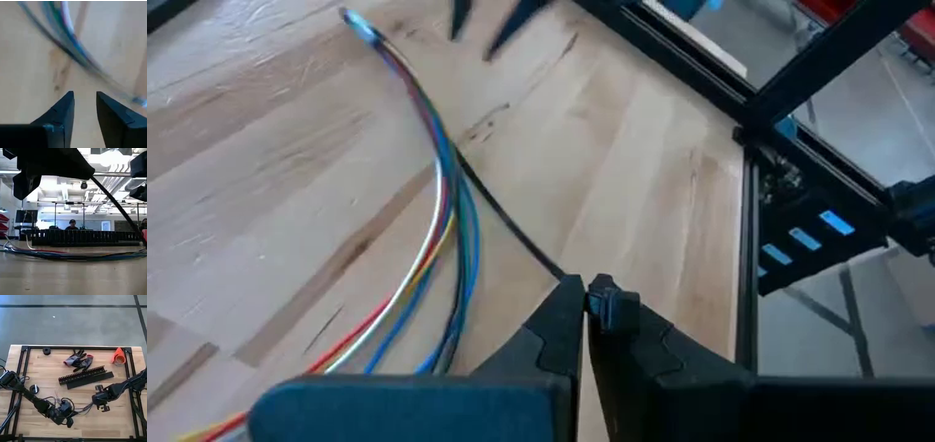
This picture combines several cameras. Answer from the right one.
Q1. Would you say the thin black ziptie near (511, 227) sits under 0.5 meters away from the camera? (Y/N)
A1. Y.

Q2. Say the depth of the spot at pixel (249, 70).
A2. 0.221 meters.

Q3. Estimate the distance between the camera and the spot at pixel (260, 118).
A3. 0.209 meters.

Q4. What distance separates the spot at pixel (782, 247) from the camera?
A4. 0.550 meters.

Q5. Between the spot at pixel (260, 118) and the thin black ziptie near (511, 227), what's the distance?
A5. 0.147 meters.

Q6. Using depth, how far is the spot at pixel (249, 70) from the spot at pixel (563, 232)?
A6. 0.204 meters.

